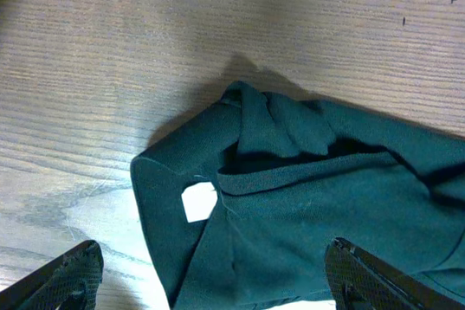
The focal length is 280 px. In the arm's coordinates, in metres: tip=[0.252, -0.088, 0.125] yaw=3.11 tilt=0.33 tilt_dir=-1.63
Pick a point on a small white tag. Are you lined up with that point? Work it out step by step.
Small white tag: pixel (198, 202)
Spot straight below the gripper: (212, 176)
Offset right in the image ≈ -0.011 m
Offset up in the image ≈ -0.022 m
Image right, in the arm's axes = (cos(yaw), sin(yaw)) = (cos(3.11), sin(3.11)) = (-1.000, 0.032)
Image up, in the arm's axes = (-sin(yaw), cos(yaw)) = (-0.032, -1.000)
Move = offset right × image right + offset up × image up = -0.011 × (-1.000, 0.032) + (-0.022) × (-0.032, -1.000) = (0.012, 0.022) m
Target = tip + move = (0.252, -0.088) + (0.012, 0.022) = (0.264, -0.066) m
Distance to move = √(0.012² + 0.022²) = 0.025 m
Lined up (within 0.02 m)? 0.025 ≥ 0.02, so no
